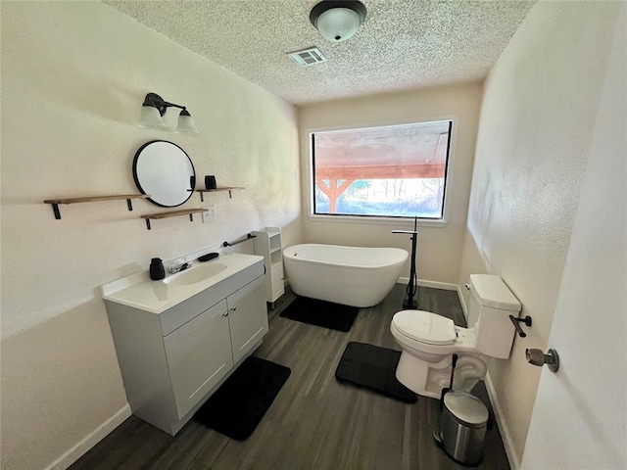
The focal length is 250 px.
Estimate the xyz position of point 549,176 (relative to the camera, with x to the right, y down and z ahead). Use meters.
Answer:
(1.10, -0.27, 1.15)

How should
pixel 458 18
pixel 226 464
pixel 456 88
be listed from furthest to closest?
pixel 456 88
pixel 458 18
pixel 226 464

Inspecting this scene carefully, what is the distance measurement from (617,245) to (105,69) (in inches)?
90.4

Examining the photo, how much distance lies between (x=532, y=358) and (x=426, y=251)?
2.75 meters

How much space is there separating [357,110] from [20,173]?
3.20 meters

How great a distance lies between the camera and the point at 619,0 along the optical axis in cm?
76

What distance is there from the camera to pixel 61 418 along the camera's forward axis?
1333 mm

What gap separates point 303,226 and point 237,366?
235 centimetres

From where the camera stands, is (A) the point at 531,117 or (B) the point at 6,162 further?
(A) the point at 531,117

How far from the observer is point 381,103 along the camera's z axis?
124 inches

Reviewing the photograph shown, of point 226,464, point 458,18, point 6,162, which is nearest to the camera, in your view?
point 6,162

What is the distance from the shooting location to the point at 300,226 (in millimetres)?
3904

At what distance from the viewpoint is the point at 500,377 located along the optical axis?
5.23ft

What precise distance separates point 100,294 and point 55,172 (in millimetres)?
707

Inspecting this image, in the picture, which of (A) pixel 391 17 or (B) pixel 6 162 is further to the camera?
(A) pixel 391 17

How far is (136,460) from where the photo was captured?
139 centimetres

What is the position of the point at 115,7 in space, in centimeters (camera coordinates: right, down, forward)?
(-117, -134, 145)

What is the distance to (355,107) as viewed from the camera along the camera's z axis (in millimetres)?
3275

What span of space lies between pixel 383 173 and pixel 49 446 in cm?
379

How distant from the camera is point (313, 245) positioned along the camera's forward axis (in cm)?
367

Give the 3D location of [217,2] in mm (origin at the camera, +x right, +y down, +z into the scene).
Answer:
(-562, -1354, 1431)

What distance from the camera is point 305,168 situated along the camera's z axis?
12.3 ft

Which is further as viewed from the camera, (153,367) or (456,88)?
(456,88)
